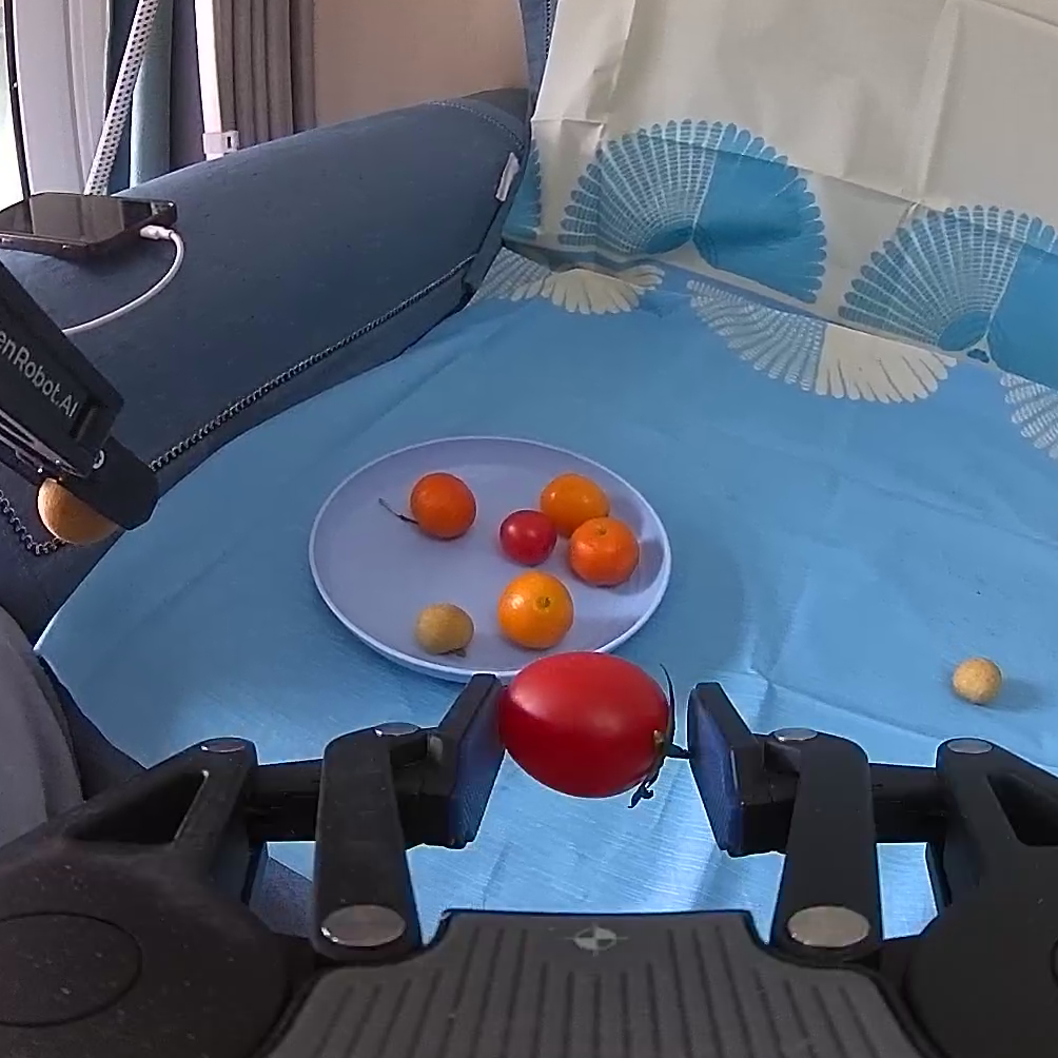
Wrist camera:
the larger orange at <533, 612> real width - 1.4 inches
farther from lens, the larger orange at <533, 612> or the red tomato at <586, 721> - the larger orange
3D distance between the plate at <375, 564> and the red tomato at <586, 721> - 12.4 inches
